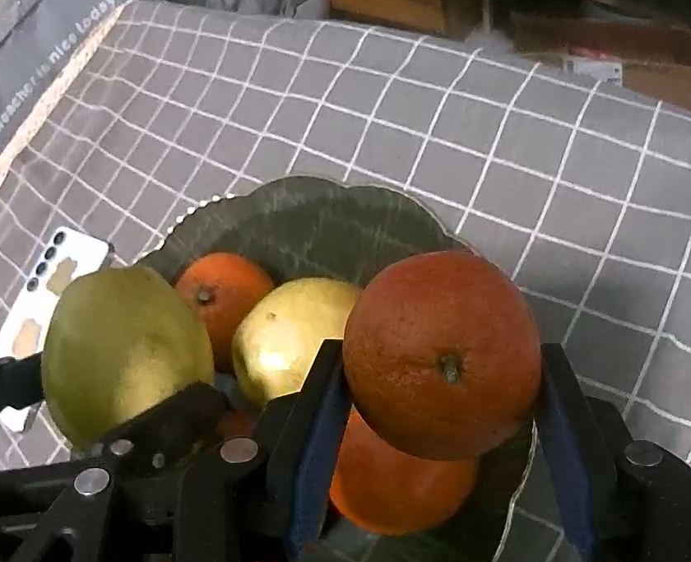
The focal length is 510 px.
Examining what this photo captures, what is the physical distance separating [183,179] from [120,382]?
0.24 meters

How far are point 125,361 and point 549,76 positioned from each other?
0.885 ft

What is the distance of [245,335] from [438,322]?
135 mm

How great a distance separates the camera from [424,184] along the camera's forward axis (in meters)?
0.29

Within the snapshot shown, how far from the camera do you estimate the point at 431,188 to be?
0.28m

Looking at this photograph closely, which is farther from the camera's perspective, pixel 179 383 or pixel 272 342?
pixel 272 342

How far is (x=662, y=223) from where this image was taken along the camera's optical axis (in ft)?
0.71

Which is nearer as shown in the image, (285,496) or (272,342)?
(285,496)

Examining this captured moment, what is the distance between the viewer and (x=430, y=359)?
9.4cm

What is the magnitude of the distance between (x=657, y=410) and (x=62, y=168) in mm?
478

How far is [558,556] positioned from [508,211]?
17.8 centimetres

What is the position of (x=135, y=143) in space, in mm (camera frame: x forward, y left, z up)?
(391, 181, 109)

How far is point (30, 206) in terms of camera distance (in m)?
0.40

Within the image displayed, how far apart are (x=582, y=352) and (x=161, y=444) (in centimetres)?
17.7

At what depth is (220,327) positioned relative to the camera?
0.24 meters

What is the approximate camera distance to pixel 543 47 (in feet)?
1.97

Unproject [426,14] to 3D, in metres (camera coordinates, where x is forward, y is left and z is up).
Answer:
(0.731, -0.118, 0.429)

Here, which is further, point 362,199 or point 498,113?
point 498,113

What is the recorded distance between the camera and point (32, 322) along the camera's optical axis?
33.6 cm

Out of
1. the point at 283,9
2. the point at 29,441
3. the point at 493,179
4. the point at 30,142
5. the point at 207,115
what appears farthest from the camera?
the point at 283,9

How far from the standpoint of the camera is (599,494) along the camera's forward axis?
67 millimetres

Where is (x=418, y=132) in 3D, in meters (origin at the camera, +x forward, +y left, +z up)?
(0.292, -0.042, 0.088)

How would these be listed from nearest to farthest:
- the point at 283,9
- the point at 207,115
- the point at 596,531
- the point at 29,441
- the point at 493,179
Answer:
the point at 596,531 → the point at 493,179 → the point at 29,441 → the point at 207,115 → the point at 283,9
